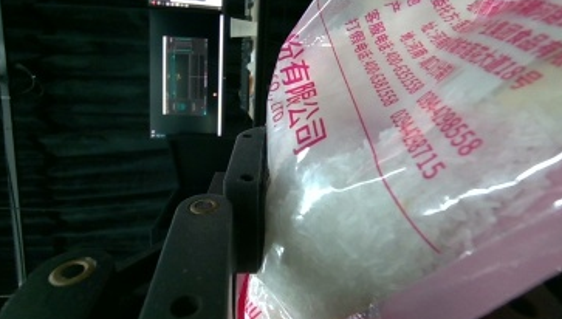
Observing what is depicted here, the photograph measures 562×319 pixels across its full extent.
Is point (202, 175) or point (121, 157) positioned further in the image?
point (121, 157)

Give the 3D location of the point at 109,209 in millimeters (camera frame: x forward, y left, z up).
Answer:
(2182, 1109, -325)

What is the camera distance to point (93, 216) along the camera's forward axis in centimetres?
218.3

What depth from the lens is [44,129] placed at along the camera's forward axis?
2.027m

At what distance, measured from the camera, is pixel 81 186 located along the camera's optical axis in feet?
6.985

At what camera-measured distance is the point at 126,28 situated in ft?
6.328

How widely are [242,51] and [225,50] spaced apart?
0.090 meters

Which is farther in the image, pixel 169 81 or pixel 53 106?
pixel 53 106

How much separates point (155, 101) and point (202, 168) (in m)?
0.429

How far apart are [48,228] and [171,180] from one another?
84.9cm

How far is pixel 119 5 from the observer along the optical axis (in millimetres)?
1901

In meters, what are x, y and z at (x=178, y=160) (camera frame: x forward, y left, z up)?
(1.854, 0.560, -0.004)

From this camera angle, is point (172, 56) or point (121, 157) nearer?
point (172, 56)

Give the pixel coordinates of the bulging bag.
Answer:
(437,149)

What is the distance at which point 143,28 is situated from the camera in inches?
76.07

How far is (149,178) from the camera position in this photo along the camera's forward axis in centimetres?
215.6

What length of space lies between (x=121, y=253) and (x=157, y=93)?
1.206m

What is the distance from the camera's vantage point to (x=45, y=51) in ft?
6.334
